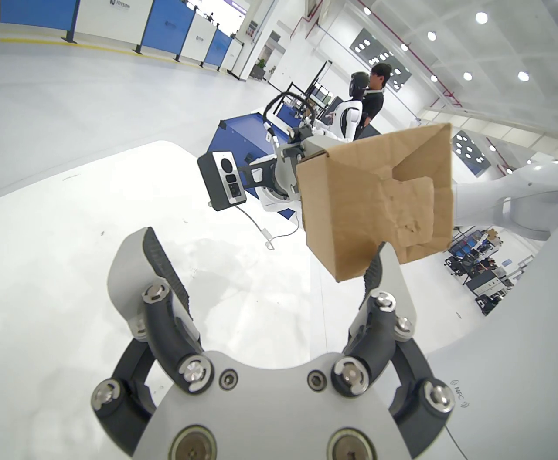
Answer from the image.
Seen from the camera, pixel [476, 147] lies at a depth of 536 centimeters.
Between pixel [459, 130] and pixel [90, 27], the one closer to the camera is pixel [90, 27].
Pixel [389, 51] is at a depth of 526 centimeters.
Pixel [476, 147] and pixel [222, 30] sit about 727 centimeters from each other.
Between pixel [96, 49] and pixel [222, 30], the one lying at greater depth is pixel [222, 30].
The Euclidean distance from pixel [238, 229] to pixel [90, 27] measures 406 centimeters.
